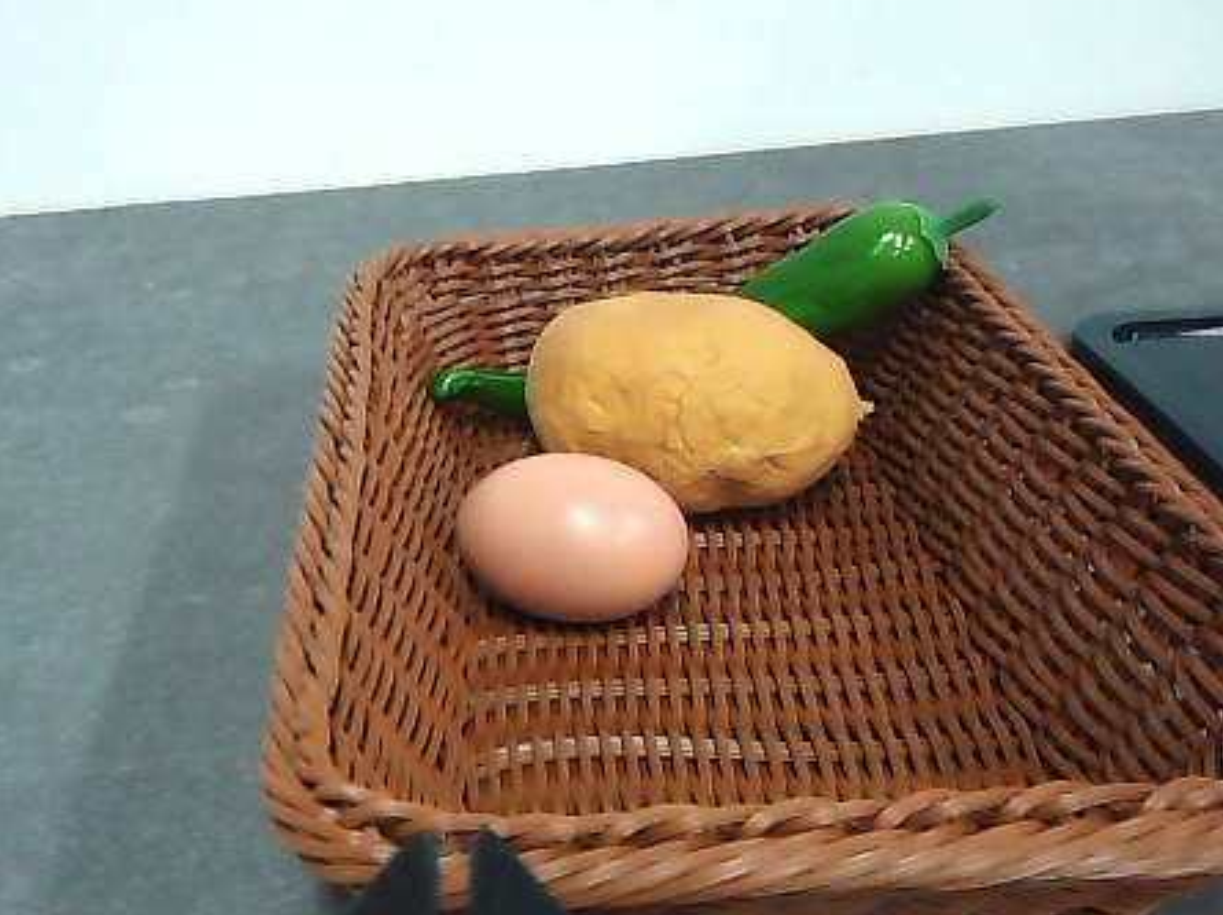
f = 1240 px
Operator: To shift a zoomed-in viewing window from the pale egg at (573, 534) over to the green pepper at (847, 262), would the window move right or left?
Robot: right
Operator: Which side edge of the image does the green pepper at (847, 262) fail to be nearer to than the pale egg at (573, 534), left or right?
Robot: left
